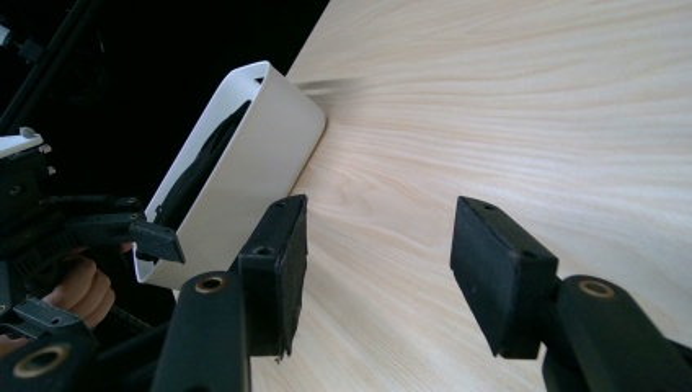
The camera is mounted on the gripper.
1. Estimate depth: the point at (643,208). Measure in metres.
approximately 0.16 m
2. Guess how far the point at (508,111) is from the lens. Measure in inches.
approximately 10 in
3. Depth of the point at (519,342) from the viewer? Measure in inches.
approximately 3 in
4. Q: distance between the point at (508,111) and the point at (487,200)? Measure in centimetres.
approximately 7 cm
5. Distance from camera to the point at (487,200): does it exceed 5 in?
yes
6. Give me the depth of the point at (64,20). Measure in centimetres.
approximately 81 cm
